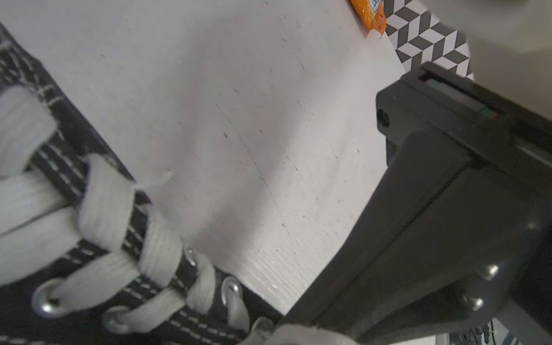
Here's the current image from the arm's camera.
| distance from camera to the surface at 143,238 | 86mm |
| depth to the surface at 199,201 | 159mm |
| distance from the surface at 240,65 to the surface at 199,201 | 95mm |
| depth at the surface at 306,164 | 235mm |
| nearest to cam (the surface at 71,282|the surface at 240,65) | the surface at 71,282 |
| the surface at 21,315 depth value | 79mm |
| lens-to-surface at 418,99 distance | 113mm |
